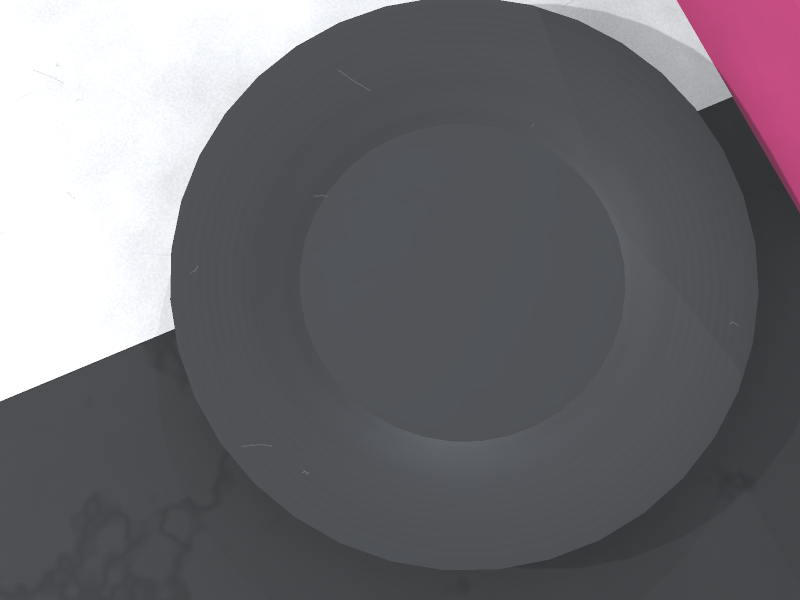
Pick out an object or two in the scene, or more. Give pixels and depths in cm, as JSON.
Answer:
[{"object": "plate", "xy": [464, 283], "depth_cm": 44.9}]

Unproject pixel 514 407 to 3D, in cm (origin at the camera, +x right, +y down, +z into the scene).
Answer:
(3.5, 3.3, 44.1)

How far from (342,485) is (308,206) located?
0.295ft

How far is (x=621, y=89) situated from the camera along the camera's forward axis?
0.454 m

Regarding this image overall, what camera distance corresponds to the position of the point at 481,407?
0.441m

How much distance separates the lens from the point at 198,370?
433mm

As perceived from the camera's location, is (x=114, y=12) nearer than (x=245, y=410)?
No

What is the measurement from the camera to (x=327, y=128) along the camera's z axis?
0.454 meters

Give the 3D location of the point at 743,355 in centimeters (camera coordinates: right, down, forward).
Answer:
(10.5, 1.7, 43.4)

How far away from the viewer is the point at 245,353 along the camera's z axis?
43.7 cm

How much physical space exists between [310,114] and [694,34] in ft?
0.428

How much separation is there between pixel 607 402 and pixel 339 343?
0.085m

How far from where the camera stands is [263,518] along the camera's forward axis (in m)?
0.438

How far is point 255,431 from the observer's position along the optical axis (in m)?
0.430

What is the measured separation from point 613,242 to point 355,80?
97 millimetres

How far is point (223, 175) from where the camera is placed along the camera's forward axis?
1.465ft
